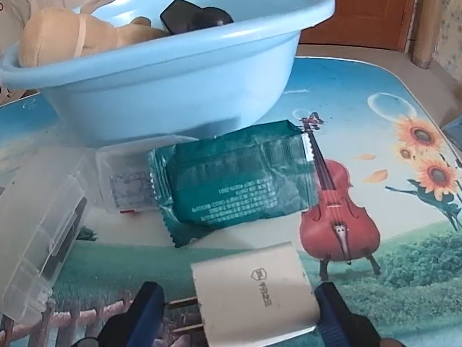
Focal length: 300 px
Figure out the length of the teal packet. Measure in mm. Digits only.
85
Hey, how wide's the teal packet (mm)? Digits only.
46
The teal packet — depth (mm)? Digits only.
147
